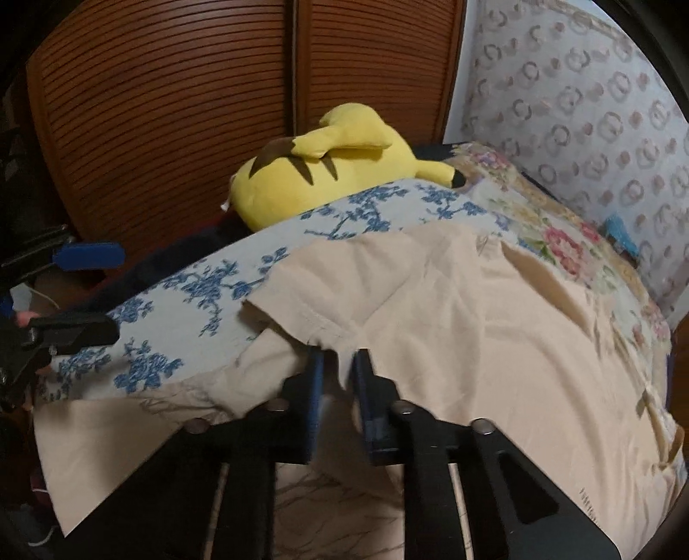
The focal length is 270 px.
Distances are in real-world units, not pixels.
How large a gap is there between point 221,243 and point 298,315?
47.2 cm

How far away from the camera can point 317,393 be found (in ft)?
0.305

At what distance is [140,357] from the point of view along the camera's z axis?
5.27 inches

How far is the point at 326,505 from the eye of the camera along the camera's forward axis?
0.090 m

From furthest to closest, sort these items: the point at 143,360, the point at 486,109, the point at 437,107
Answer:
the point at 486,109, the point at 437,107, the point at 143,360

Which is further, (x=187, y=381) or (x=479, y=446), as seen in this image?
(x=187, y=381)

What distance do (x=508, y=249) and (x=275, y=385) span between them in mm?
199

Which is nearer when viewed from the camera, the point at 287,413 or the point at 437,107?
the point at 287,413

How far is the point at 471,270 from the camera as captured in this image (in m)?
0.169

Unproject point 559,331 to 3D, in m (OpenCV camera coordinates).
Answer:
(0.167, 0.034, 0.145)

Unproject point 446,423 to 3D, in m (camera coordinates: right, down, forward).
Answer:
(0.036, 0.045, 0.073)

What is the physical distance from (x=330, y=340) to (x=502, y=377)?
0.102 metres

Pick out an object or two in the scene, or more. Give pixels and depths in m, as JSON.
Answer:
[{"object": "floral quilt", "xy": [560, 241], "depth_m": 0.695}]

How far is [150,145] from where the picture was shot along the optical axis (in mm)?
449

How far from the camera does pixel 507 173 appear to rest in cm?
92.2

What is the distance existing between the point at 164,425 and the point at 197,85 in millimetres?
672

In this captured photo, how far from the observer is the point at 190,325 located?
0.499 ft

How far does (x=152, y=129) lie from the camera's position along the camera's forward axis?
42.8 cm
